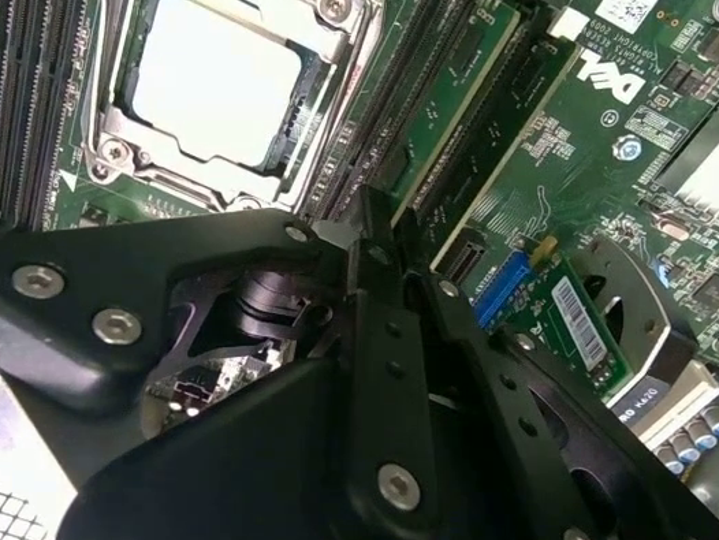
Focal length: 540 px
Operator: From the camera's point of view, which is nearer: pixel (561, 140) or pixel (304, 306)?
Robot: pixel (304, 306)
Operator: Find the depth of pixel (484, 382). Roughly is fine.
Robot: 4 in
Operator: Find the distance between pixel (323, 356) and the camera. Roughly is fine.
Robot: 4 in
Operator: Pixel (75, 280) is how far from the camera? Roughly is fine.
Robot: 3 in
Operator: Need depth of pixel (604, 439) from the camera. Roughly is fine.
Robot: 4 in
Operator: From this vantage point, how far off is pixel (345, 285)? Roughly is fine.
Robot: 4 in
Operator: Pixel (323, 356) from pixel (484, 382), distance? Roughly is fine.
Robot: 1 in
